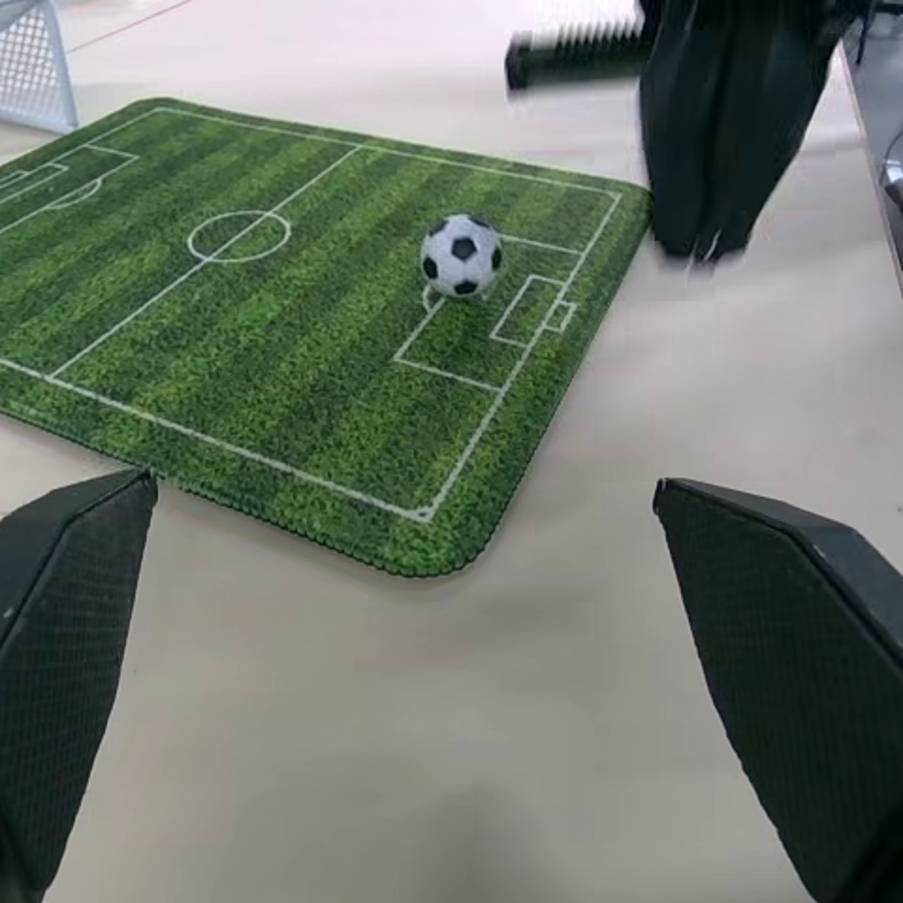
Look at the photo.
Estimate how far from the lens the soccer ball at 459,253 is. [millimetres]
Approximately 198 mm.
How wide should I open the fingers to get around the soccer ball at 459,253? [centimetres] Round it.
Approximately 2 cm.
